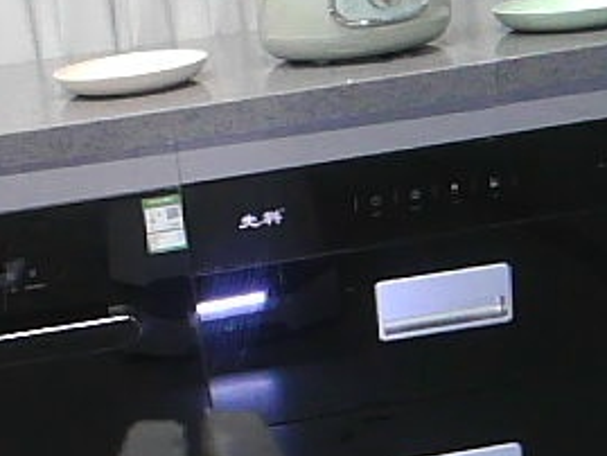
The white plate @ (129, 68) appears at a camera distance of 1453 millimeters.
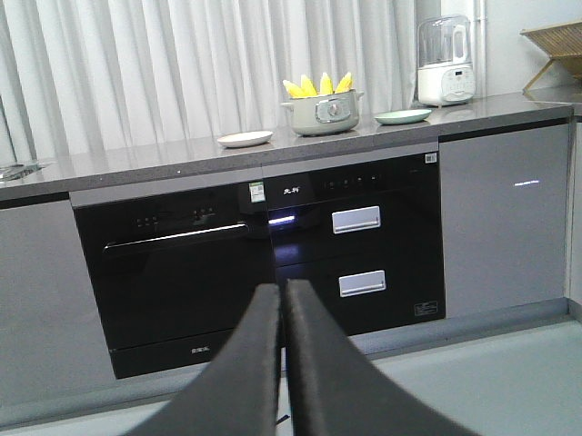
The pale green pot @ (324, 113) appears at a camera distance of 1503 millimeters.
